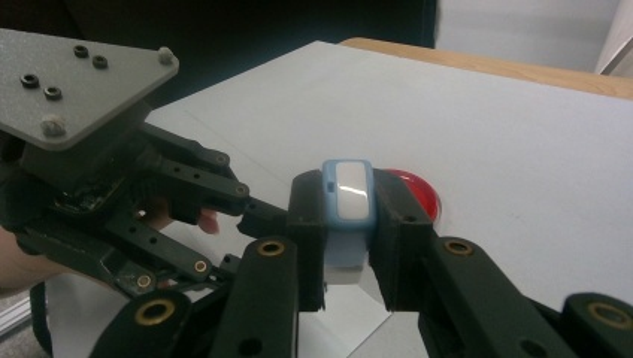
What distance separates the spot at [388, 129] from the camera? 34.5 centimetres
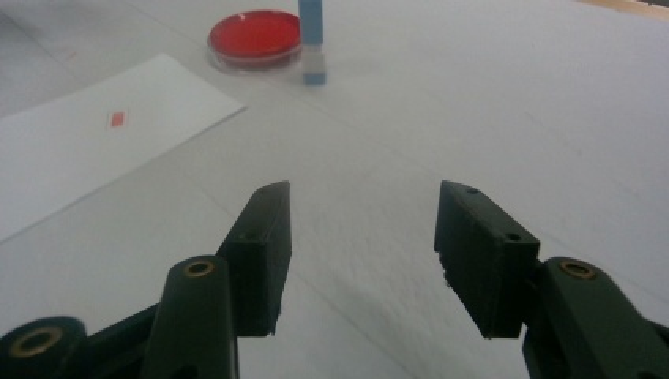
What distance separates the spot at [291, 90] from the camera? 24.3 centimetres
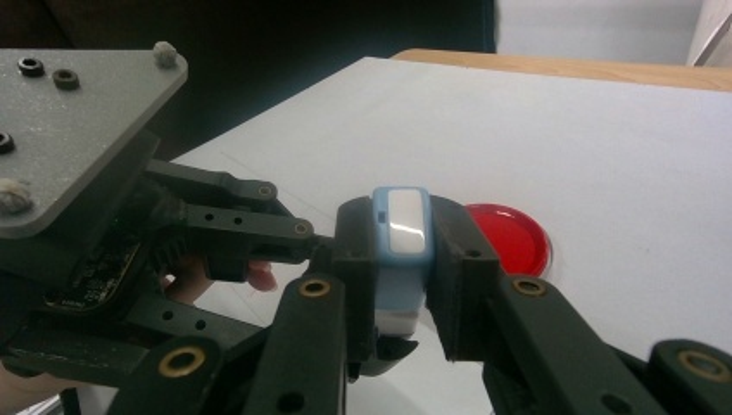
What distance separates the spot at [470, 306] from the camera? 7.4 centimetres
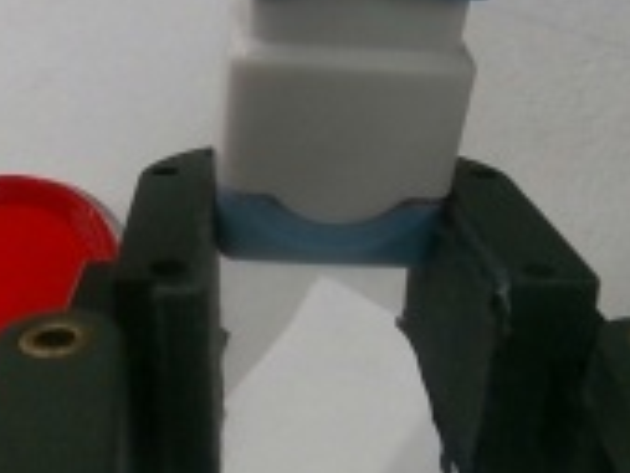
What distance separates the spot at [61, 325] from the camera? 7.9 centimetres
